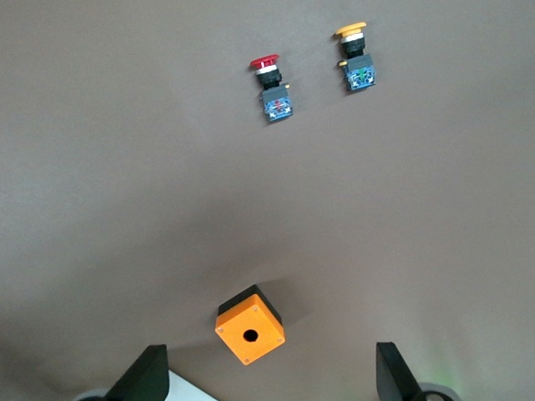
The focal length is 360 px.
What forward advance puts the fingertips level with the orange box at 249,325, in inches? 12.9 in
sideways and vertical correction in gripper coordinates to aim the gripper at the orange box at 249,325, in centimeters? 5.1 cm to the left / 12.7 cm down
